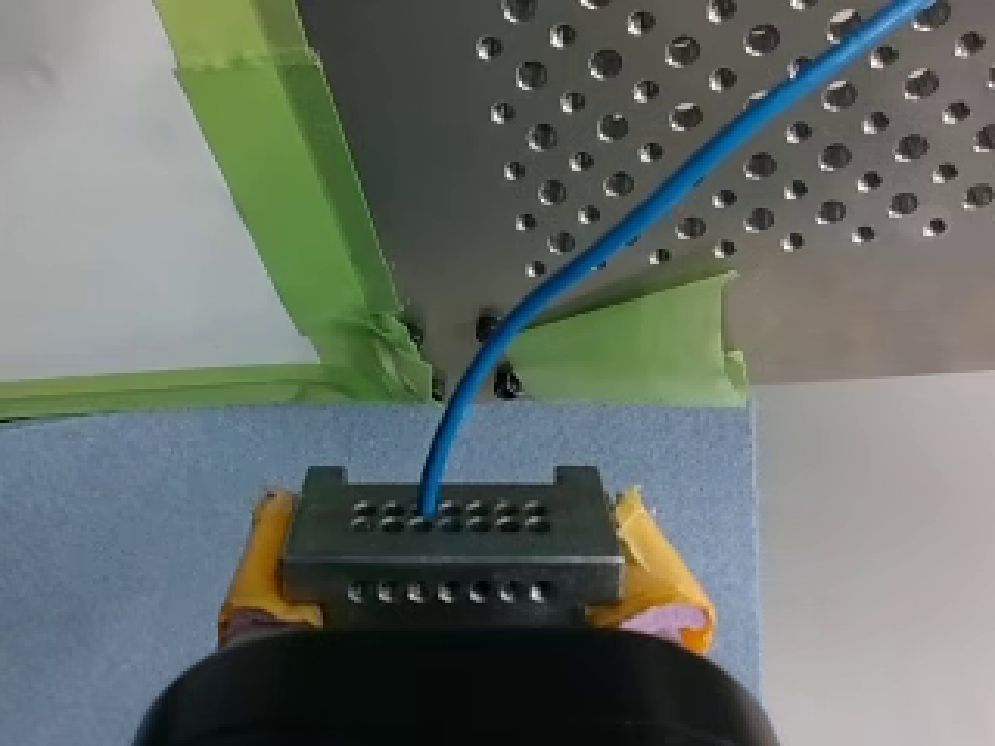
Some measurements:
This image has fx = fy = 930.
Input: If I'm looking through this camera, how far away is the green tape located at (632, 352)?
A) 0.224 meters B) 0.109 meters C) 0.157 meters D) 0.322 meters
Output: D
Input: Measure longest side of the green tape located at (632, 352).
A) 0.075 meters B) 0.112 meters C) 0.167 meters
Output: A
